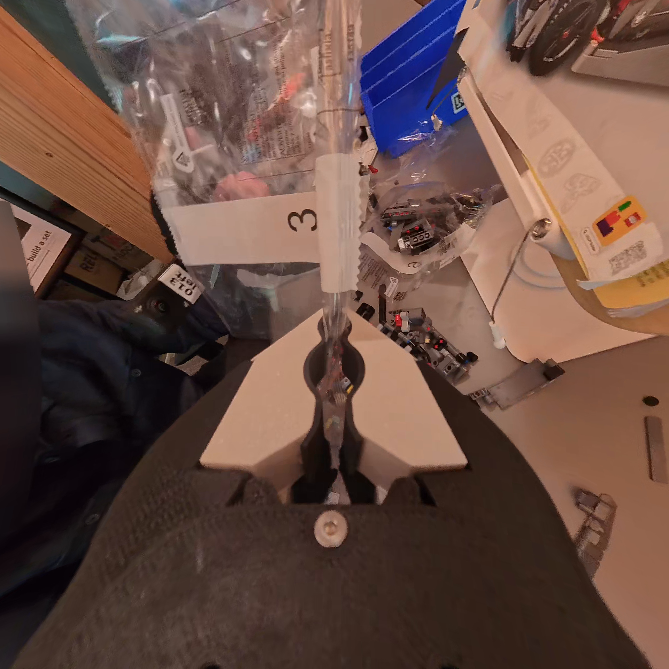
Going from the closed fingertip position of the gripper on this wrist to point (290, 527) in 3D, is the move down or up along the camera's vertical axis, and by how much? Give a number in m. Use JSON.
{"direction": "down", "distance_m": 0.049}

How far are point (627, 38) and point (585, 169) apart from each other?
2.09 inches

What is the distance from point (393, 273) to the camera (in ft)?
1.381

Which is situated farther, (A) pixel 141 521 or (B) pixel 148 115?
(B) pixel 148 115

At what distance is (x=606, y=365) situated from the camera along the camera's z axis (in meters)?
0.254

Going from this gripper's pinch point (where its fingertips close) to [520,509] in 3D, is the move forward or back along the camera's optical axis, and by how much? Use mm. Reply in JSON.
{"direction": "back", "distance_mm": 96}

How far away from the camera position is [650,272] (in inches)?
4.42

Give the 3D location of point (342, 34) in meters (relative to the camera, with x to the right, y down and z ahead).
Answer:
(0.002, -0.079, 0.074)

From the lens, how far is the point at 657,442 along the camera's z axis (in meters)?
0.218

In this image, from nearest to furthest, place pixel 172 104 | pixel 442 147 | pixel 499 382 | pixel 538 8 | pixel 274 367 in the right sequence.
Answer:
pixel 274 367
pixel 172 104
pixel 538 8
pixel 499 382
pixel 442 147

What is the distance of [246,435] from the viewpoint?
70 millimetres

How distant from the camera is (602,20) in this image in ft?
0.447

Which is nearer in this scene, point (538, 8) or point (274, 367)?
point (274, 367)

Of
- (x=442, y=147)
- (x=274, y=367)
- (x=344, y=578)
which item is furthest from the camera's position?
(x=442, y=147)

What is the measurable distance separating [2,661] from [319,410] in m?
0.446

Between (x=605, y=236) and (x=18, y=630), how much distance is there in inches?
22.00

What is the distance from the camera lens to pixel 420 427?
7.2 cm

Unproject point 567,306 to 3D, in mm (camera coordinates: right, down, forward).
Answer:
(238, -28, 287)

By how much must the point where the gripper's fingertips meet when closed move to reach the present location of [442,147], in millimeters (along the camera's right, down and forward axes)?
(181, -300, 319)

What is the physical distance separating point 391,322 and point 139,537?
33.9cm

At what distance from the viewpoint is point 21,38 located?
0.519m

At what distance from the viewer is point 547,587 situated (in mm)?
43

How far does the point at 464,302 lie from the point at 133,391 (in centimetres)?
50.1

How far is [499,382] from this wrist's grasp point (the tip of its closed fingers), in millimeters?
231

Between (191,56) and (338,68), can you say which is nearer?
(338,68)

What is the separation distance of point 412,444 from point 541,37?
246mm

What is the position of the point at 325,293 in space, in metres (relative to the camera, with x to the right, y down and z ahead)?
(-0.003, -0.015, 0.102)
